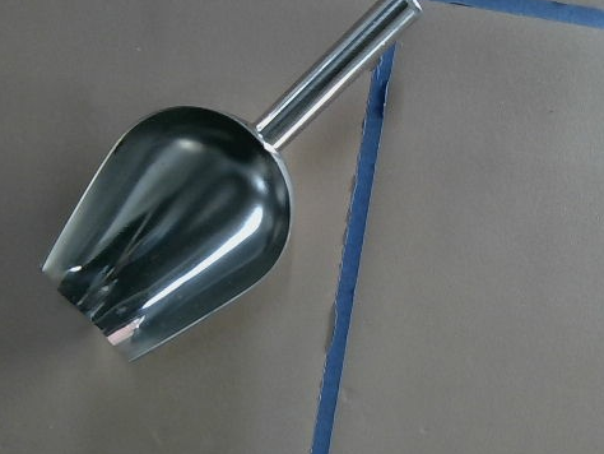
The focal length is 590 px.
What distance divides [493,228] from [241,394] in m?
0.173

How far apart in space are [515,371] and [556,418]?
3.7 cm

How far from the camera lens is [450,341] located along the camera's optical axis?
33.3 cm

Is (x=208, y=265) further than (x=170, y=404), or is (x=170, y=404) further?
(x=170, y=404)

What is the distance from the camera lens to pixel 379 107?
32.3 cm

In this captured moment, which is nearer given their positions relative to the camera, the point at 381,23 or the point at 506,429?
the point at 381,23

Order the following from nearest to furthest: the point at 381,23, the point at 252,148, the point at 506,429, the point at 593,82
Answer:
the point at 381,23
the point at 252,148
the point at 593,82
the point at 506,429

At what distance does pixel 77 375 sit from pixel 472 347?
22.7 centimetres

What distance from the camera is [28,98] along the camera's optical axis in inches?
13.23

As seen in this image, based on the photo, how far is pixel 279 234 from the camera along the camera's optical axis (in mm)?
301

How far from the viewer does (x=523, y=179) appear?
1.057 ft

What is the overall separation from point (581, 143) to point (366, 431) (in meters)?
0.205

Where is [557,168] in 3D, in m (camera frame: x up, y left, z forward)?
(0.032, -0.143, 0.320)

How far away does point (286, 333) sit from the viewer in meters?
0.338

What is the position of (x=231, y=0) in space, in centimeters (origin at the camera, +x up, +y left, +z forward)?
(12.3, 3.8, 32.4)

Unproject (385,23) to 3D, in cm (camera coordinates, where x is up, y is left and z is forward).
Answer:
(9.3, -3.8, 26.7)

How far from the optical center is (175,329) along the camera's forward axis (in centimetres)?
31.8

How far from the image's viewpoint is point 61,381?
13.76 inches

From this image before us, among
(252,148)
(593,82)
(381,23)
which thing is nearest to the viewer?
(381,23)

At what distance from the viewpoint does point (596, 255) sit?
12.73 inches

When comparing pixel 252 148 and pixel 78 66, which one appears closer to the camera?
pixel 252 148

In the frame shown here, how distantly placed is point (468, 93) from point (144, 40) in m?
0.180

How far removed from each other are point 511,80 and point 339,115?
0.097m
